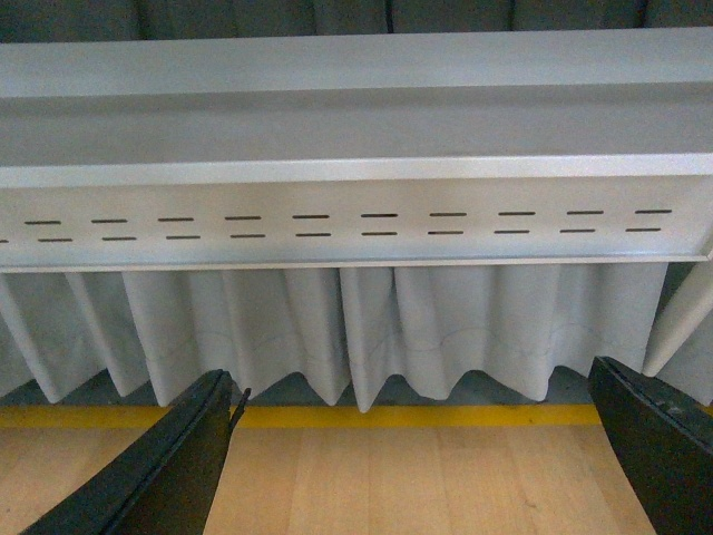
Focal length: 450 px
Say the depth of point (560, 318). 75.4 centimeters
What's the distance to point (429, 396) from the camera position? 78.8 centimeters
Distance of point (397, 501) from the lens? 68.8 centimeters
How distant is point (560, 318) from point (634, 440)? 73.3 centimeters
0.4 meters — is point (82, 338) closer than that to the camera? no
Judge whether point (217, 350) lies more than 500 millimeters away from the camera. yes
